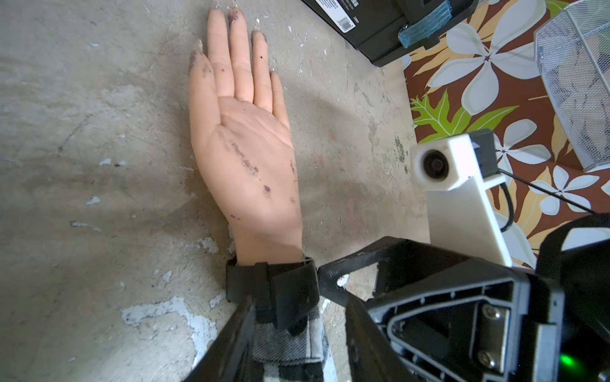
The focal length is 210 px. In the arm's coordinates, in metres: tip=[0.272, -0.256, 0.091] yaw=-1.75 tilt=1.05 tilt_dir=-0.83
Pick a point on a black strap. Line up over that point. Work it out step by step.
Black strap: pixel (282, 285)
Spot straight below the gripper: (247, 297)
Offset right in the image ≈ 0.009 m
Offset up in the image ≈ 0.007 m
Image right, in the arm's axes = (cos(yaw), sin(yaw)) = (cos(-1.75), sin(-1.75)) = (-0.178, -0.984)
Image up, in the arm's axes = (-sin(yaw), cos(yaw)) = (0.984, -0.178)
Move = offset right * image right + offset up * image up = 0.009 * (-0.178, -0.984) + 0.007 * (0.984, -0.178) = (0.005, -0.010) m
Goal = tip + move = (0.272, -0.256) + (0.005, -0.010) = (0.277, -0.266) m
Distance to move = sqrt(0.005^2 + (-0.010)^2) = 0.011 m
Lined up already (within 0.02 m)? 0.011 < 0.02, so yes
